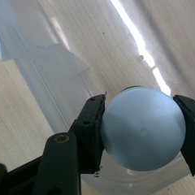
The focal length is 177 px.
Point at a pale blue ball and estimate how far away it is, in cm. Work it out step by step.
Pixel: (143, 128)
Endpoints: (143, 87), (143, 170)
Size in the image = 170 - 87 = 83 px
Physical size: about 3.8 cm
Depth = focal length * physical size / size in the image = 177 * 3.8 / 83 = 8.1 cm
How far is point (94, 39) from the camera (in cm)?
19.3
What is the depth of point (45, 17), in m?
0.194
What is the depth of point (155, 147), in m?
0.078
